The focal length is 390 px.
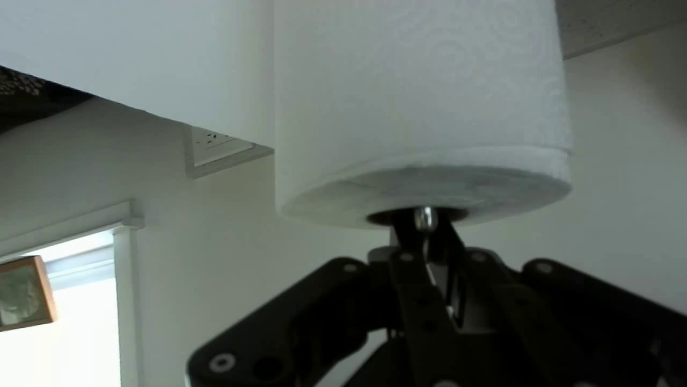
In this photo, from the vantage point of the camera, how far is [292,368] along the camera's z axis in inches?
3.36

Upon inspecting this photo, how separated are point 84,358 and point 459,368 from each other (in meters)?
0.941

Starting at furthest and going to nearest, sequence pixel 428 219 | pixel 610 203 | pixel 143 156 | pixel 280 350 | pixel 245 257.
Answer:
pixel 143 156, pixel 245 257, pixel 610 203, pixel 428 219, pixel 280 350

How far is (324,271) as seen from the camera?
0.119 m

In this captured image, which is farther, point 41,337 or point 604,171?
point 41,337

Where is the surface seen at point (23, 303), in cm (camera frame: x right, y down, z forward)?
(-68.6, 23.1, 83.8)

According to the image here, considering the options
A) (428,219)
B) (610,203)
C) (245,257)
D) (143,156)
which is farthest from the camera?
(143,156)

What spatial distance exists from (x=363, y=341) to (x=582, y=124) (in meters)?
0.453

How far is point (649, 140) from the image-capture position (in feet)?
1.430

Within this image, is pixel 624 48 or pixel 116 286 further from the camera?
pixel 116 286

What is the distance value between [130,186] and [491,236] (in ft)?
2.156

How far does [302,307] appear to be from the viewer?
0.100m

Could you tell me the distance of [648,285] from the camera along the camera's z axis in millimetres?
419

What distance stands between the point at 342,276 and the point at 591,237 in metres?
0.434

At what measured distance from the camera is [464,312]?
0.418 ft

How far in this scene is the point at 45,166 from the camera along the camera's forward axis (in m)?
0.865

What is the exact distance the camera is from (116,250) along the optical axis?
0.740 metres

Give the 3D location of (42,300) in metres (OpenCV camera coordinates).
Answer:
(-0.633, 0.220, 0.820)

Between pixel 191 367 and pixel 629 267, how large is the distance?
0.488 meters

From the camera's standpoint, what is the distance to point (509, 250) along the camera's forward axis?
0.479 meters

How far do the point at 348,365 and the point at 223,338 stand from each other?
0.517 m

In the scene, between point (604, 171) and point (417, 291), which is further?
point (604, 171)

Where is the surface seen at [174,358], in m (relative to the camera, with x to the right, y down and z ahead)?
(-0.291, 0.278, 0.669)
